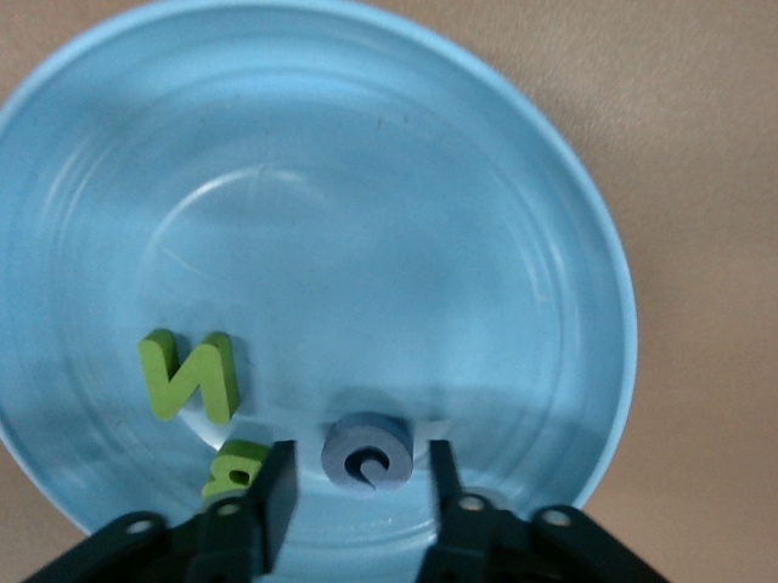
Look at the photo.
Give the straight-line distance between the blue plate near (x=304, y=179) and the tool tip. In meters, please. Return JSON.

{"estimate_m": 0.098}

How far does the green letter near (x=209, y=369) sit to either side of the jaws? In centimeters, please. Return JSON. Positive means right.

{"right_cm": -4.9}

